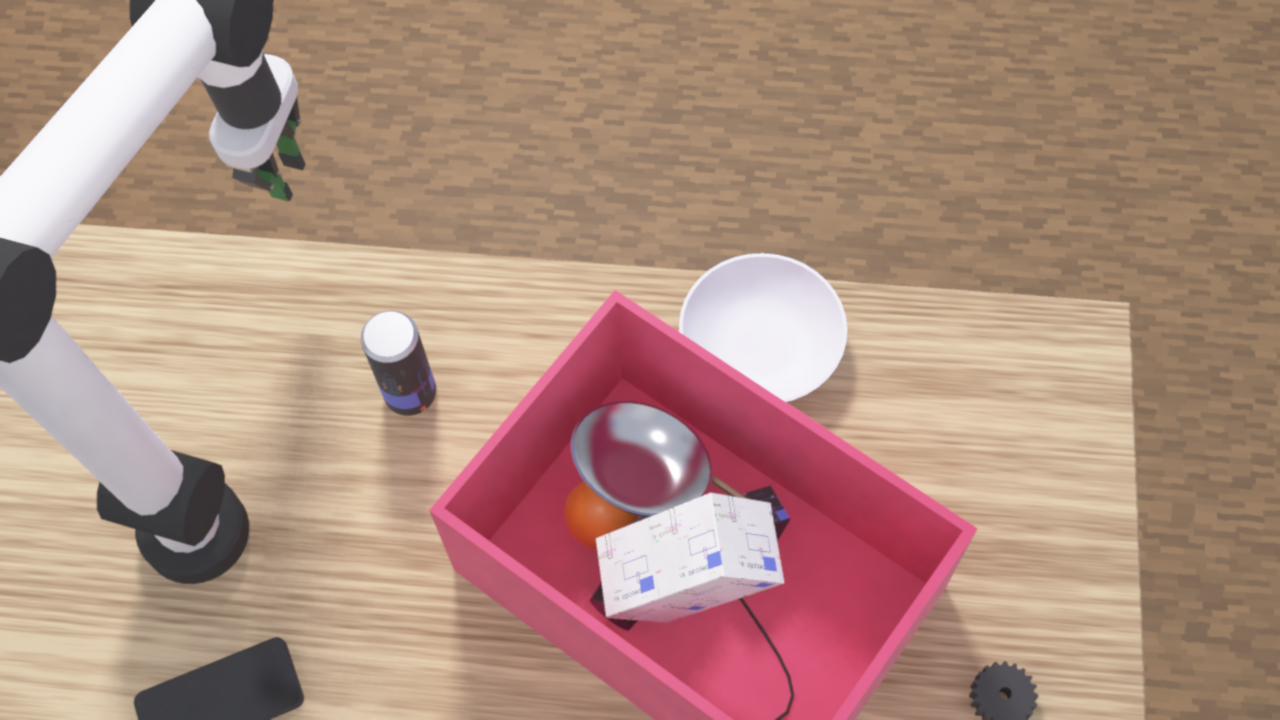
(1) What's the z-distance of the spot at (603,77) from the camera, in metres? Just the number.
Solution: 2.68
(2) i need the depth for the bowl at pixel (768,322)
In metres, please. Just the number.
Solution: 1.59
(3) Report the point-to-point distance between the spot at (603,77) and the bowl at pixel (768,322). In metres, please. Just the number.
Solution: 1.19
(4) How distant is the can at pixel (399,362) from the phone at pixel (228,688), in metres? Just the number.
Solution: 0.33
